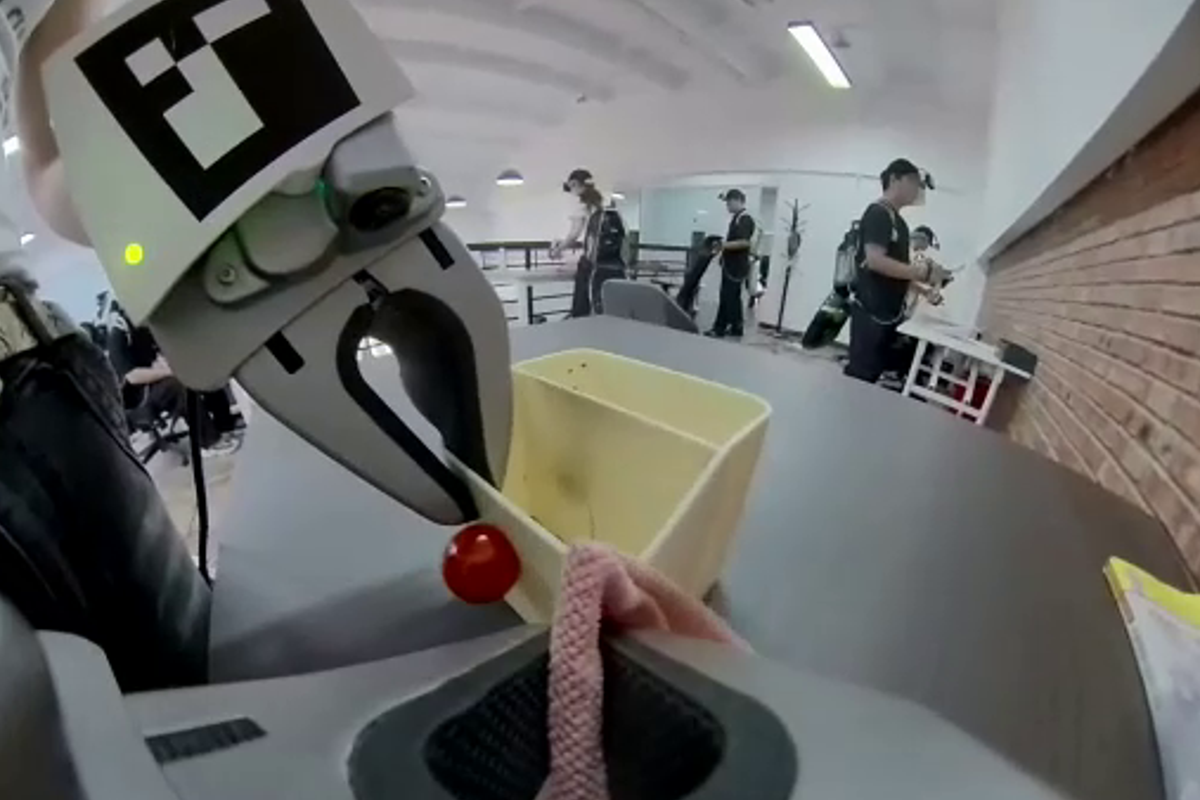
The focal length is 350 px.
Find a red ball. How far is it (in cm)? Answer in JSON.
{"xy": [481, 562], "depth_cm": 11.9}
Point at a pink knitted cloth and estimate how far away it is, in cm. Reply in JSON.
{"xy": [581, 723], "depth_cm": 7.6}
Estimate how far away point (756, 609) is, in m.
0.172
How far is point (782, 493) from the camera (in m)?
0.262
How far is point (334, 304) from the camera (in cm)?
9.5
